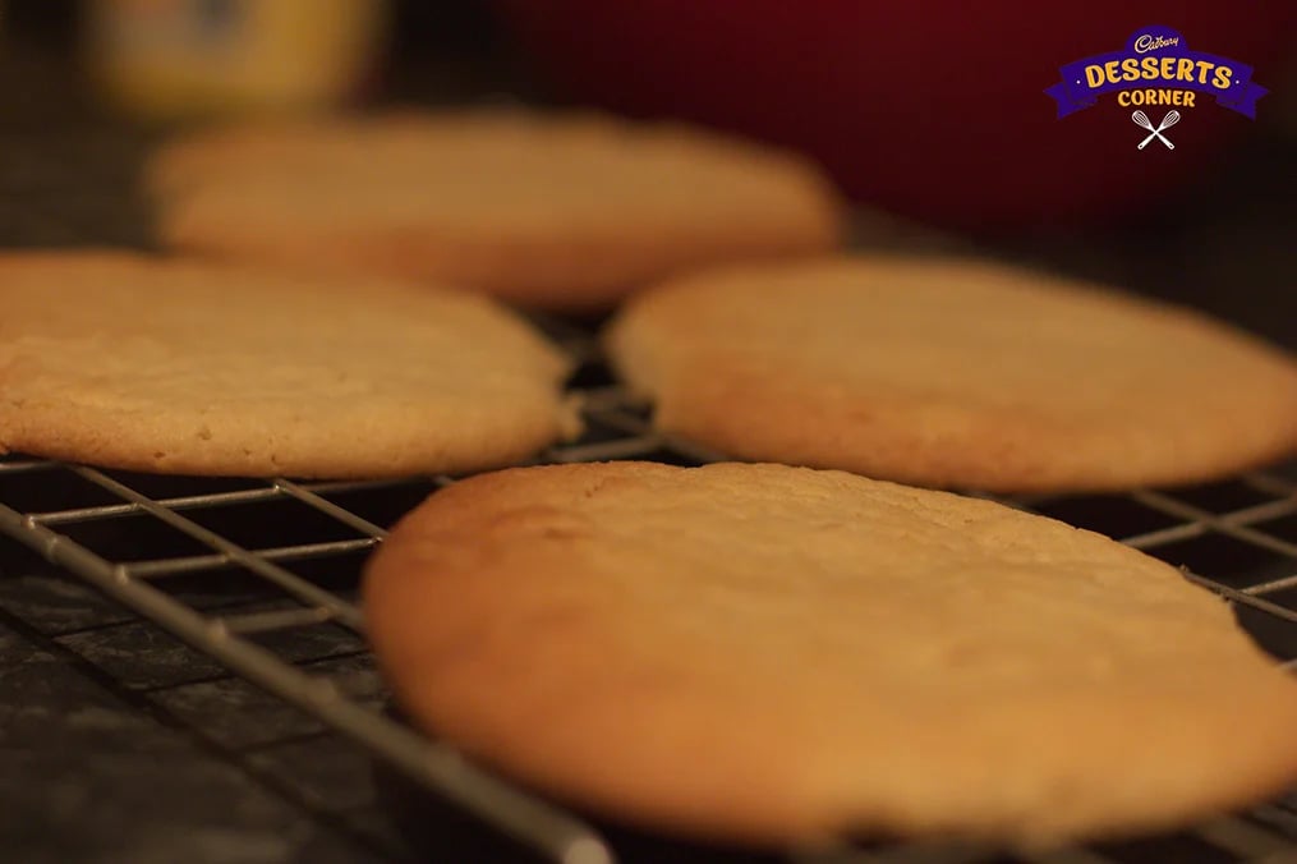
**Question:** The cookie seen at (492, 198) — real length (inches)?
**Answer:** 3.3

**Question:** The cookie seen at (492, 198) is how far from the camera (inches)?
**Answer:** 12.5

